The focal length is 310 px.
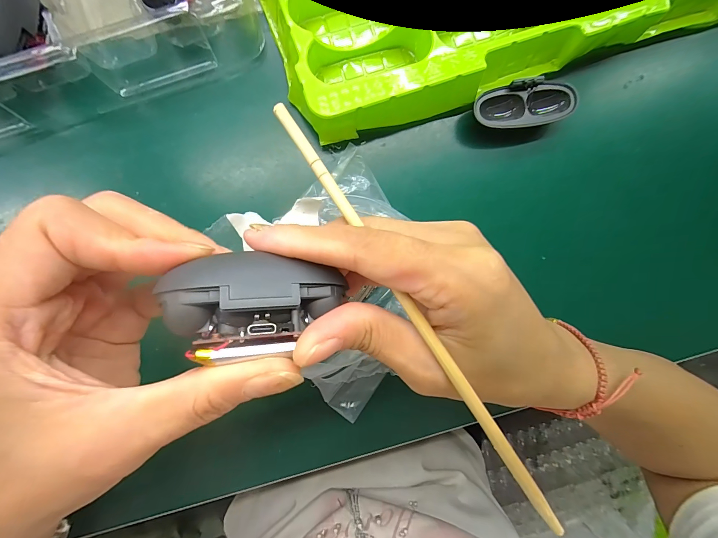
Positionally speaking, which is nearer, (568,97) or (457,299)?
(457,299)

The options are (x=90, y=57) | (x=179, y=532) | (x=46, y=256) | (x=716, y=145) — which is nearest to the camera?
(x=46, y=256)

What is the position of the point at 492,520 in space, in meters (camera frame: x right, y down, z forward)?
(0.125, 0.237, 0.292)

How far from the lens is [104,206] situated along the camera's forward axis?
10.8 cm

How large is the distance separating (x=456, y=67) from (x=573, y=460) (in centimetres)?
88.1

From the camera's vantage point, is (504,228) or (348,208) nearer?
(348,208)

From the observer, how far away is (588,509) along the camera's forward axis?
0.689 m

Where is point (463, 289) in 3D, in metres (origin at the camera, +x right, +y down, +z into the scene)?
(0.034, 0.007, 0.100)

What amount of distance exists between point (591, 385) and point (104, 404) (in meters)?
0.191

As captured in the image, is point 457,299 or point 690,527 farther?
point 690,527

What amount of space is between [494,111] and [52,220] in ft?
0.729

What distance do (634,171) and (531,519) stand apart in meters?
0.699

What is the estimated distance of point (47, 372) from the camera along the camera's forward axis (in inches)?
3.66

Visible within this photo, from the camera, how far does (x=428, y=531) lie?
221 millimetres

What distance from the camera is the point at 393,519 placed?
236 mm

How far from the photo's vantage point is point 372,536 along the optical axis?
22.8 centimetres

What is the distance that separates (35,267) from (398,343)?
115 millimetres

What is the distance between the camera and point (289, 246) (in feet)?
0.361

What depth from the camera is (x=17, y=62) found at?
15.1 cm

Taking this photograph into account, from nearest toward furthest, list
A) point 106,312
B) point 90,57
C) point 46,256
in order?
point 46,256 < point 106,312 < point 90,57

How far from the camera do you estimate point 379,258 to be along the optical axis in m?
0.104

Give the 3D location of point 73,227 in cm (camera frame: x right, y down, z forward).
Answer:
(-8.4, -1.2, 9.2)

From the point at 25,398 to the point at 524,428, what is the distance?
929mm
